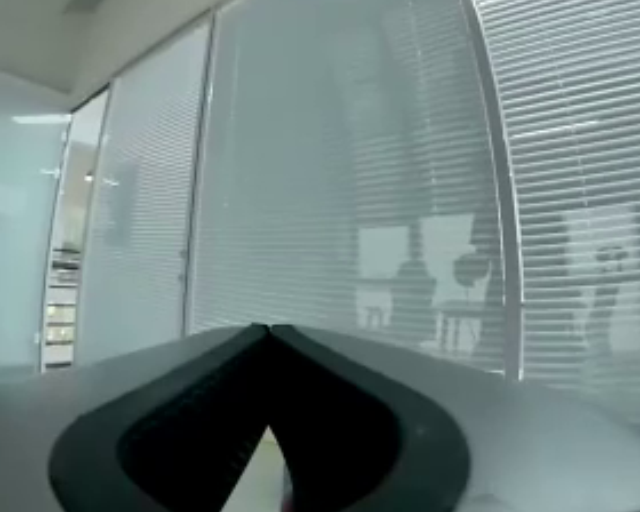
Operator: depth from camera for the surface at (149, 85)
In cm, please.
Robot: 142.6 cm
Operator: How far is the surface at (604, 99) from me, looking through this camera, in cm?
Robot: 58.1 cm
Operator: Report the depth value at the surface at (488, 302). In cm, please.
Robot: 75.3 cm
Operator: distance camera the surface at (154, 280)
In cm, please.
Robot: 136.1 cm
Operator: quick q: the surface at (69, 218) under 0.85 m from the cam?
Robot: no
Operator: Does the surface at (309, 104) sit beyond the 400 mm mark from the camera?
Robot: yes
